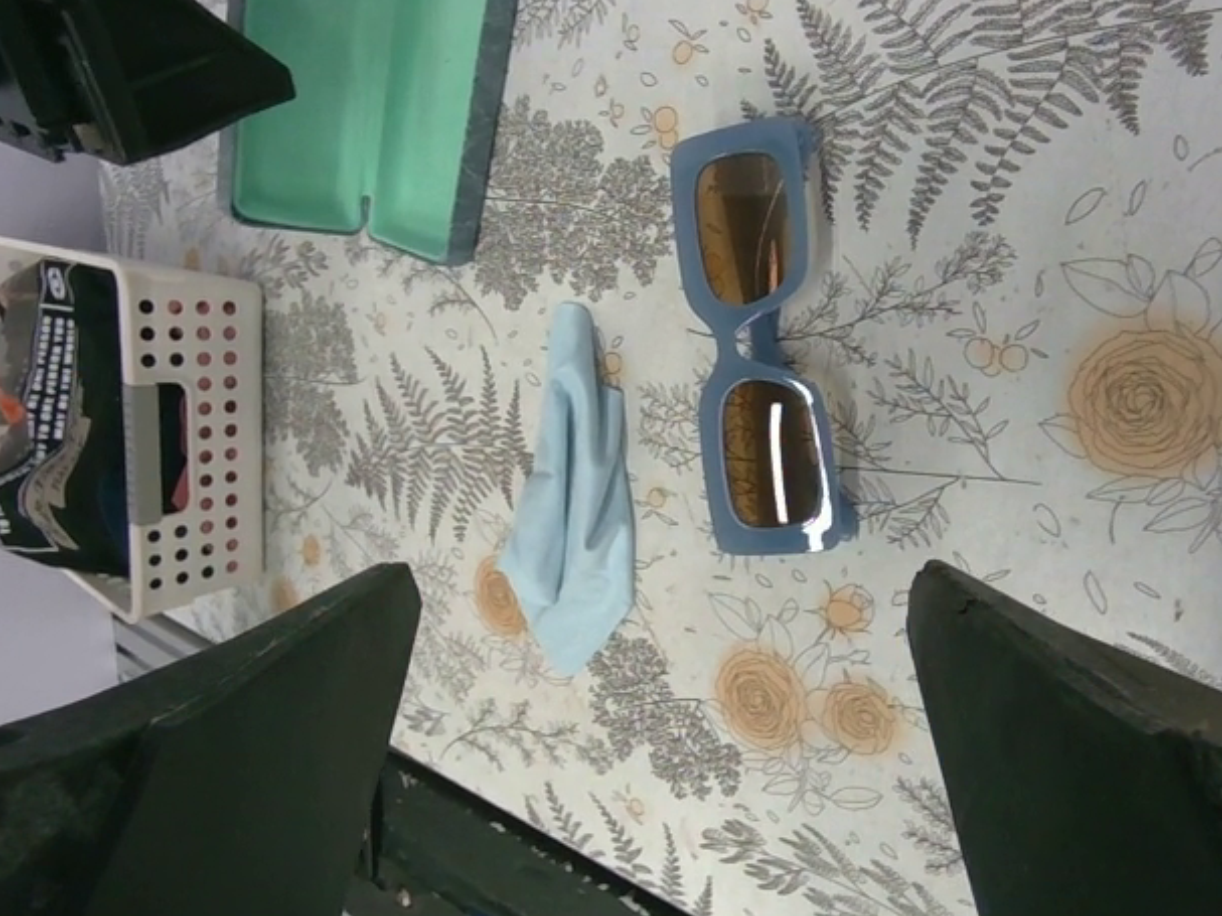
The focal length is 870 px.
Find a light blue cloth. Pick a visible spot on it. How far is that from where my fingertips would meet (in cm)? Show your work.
Where the fingertips would meet: at (658, 580), depth: about 14.9 cm
Light blue cloth: at (568, 558), depth: about 37.4 cm
Ahead = object depth - fingertip depth = 37.4 - 14.9 = 22.5 cm
Right of the fingertips: about -3.9 cm
Down from the fingertips: about 1.8 cm
Distance = sqrt(ahead^2 + right^2 + down^2) = sqrt(22.5^2 + (-3.9)^2 + 1.8^2) = 22.9 cm
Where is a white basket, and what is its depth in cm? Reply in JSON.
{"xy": [188, 311], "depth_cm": 49.0}
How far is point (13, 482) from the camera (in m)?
0.540
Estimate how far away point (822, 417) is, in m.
0.283
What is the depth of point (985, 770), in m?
0.112
